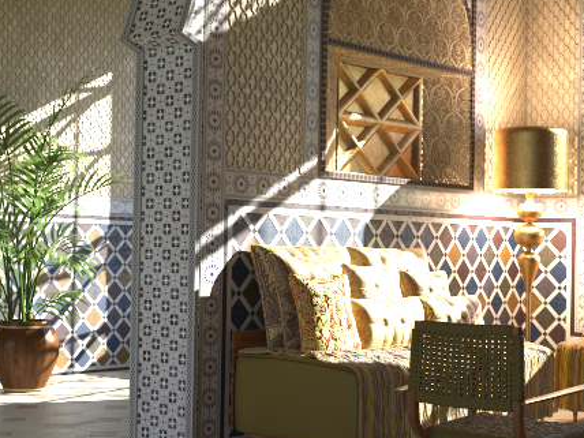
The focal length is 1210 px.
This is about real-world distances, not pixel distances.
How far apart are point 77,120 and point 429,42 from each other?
16.8ft

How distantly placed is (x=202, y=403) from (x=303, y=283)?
1199 mm

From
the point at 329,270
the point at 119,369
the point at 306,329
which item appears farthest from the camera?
the point at 119,369

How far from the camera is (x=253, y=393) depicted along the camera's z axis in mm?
9204

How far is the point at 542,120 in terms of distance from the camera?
12863 millimetres

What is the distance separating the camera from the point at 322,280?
30.6 feet

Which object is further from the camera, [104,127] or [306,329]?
[104,127]

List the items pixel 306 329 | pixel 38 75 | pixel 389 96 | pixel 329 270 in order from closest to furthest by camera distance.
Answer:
pixel 306 329 → pixel 329 270 → pixel 389 96 → pixel 38 75

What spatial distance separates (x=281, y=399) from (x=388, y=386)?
82 cm

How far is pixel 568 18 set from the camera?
41.7ft

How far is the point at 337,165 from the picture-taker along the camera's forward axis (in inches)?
428

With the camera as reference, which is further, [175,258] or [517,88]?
[517,88]

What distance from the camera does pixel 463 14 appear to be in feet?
39.5

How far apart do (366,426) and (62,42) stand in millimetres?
7771

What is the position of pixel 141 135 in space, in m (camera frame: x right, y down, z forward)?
(-1.18, -0.65, 9.52)

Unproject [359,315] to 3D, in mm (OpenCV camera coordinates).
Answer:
(537, 769, 9563)

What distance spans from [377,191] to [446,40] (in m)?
1.89

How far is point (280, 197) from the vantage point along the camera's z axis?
9.90 m

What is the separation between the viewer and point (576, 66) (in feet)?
41.4

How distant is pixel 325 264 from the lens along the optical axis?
9.70 metres

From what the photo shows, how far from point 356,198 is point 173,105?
2.12m

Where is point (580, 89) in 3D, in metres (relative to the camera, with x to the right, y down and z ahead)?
(3.02, -1.36, 12.58)
